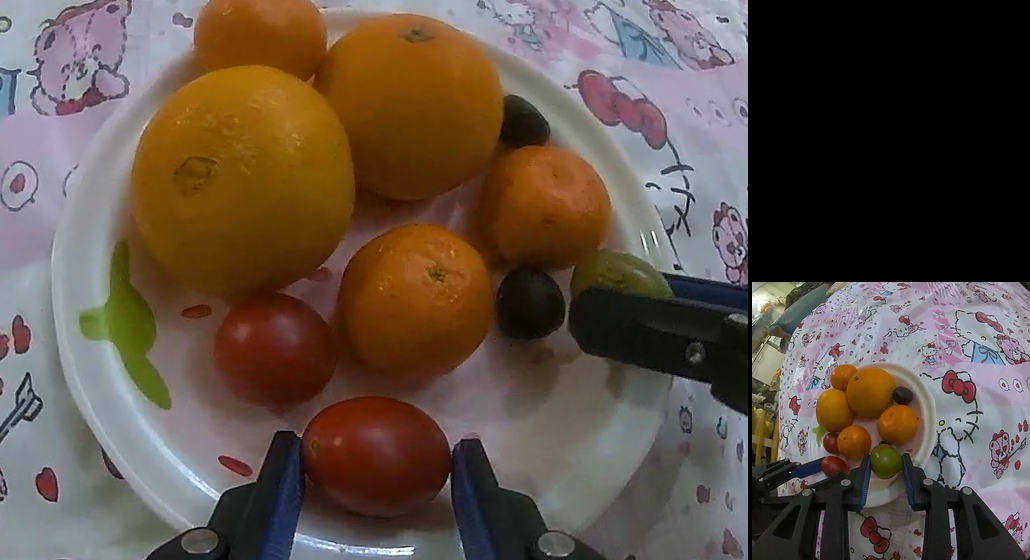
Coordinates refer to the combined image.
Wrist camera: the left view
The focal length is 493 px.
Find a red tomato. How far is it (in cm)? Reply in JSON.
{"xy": [275, 348], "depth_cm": 12.3}
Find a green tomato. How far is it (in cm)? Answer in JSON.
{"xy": [620, 268], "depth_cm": 12.9}
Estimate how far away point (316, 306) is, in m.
0.151
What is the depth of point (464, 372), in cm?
15.4
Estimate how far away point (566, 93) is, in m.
0.167
